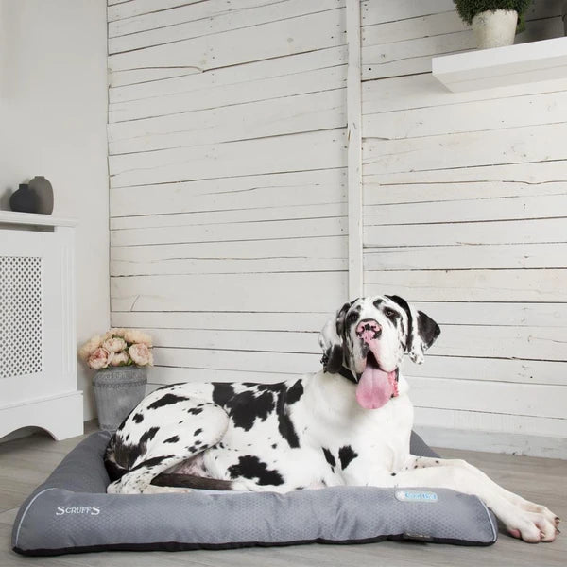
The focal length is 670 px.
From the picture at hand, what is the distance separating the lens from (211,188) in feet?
13.3

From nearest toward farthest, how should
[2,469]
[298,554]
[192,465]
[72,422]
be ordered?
1. [298,554]
2. [192,465]
3. [2,469]
4. [72,422]

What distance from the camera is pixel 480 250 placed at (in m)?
3.33

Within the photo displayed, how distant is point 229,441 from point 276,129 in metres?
2.08

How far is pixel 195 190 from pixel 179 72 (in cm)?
76

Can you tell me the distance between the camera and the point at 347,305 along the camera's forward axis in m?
2.25

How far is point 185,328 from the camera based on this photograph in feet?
13.6

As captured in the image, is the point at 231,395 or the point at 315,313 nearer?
the point at 231,395

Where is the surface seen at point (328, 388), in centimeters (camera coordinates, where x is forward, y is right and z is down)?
(229, 15, 36)

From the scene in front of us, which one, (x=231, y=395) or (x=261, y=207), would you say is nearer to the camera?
(x=231, y=395)

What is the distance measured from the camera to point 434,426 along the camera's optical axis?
3426mm

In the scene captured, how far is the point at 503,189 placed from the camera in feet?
10.8

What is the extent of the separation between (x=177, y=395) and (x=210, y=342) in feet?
5.14

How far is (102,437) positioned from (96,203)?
75.2 inches

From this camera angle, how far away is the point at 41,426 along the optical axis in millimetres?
3467

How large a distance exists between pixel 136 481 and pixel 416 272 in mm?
1884

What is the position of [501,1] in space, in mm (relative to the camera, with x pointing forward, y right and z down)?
(2928, 959, -1241)

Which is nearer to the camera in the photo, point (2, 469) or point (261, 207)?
point (2, 469)

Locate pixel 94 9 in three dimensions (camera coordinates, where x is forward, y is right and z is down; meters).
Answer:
(4.30, -1.22, -1.77)

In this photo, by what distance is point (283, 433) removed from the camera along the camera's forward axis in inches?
91.0

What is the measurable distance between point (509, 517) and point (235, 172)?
8.53 feet

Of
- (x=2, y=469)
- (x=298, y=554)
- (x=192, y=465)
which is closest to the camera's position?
(x=298, y=554)

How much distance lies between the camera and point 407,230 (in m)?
3.50
